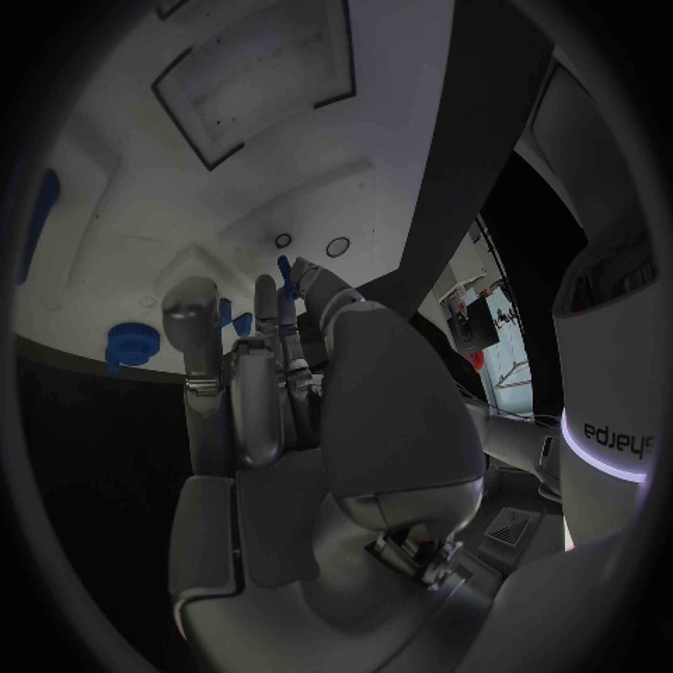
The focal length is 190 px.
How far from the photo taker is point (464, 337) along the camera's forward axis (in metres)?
1.620

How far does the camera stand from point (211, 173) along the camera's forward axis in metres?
0.073

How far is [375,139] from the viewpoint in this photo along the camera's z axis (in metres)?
0.089

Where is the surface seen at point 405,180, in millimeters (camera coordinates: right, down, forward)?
(58, -98, 123)

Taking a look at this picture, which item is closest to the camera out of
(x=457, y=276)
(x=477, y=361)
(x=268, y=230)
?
(x=268, y=230)

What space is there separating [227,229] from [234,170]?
0.036 m

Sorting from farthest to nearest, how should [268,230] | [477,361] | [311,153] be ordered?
1. [477,361]
2. [268,230]
3. [311,153]

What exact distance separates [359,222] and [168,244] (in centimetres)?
14.3

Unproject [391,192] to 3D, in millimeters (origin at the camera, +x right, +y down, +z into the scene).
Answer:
(49, -93, 132)

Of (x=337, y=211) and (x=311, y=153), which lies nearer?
(x=311, y=153)

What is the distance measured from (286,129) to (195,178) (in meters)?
0.052

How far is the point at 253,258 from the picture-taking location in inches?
5.38

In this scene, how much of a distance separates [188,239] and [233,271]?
1.81 inches

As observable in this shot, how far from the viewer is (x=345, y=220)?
0.136 meters

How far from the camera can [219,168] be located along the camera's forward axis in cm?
7.4

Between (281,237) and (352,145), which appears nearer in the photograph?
(352,145)

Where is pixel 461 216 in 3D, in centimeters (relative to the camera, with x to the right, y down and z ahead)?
(16.7, -12.2, 18.9)

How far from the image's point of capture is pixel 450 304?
162.5 centimetres

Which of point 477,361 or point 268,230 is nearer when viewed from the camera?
point 268,230

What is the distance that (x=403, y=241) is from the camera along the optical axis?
7.94 inches

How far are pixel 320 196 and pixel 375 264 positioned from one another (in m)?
0.130

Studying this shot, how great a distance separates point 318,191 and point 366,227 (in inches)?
2.37

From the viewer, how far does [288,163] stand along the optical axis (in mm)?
88
